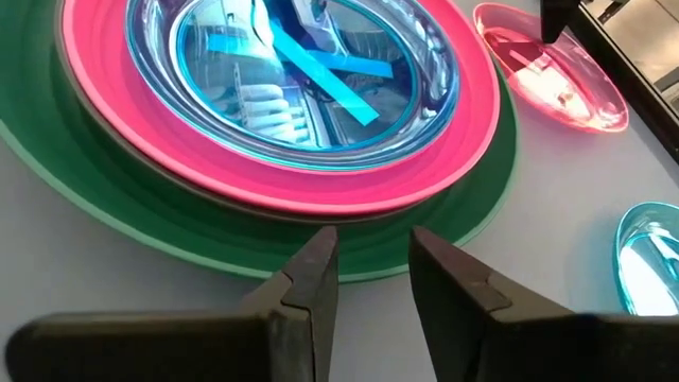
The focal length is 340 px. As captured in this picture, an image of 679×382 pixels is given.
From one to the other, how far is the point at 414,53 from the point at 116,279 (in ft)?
0.535

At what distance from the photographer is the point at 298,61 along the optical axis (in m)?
0.158

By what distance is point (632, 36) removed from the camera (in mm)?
3076

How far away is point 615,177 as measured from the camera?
0.876 feet

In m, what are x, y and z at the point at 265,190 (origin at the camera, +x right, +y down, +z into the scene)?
(-0.026, -0.001, 0.117)

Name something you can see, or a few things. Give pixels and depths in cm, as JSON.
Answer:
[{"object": "large dark green plate", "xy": [128, 227], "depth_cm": 9.8}, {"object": "hot pink plate", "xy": [350, 185], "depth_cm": 12.7}]

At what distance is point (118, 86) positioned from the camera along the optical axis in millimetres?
121

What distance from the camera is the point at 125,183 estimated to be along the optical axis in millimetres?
115

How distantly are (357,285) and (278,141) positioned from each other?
7.2 cm

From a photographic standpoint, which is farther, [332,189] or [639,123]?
[639,123]

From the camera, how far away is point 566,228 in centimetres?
21.7

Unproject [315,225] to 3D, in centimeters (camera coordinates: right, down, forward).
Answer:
(-0.9, 1.2, 12.3)

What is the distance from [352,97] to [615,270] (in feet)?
0.629

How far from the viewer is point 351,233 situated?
0.130m

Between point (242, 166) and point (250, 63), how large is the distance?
5.7cm

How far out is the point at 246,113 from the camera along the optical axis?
13.6 centimetres

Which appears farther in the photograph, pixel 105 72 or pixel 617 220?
pixel 617 220

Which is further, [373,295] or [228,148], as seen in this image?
[373,295]
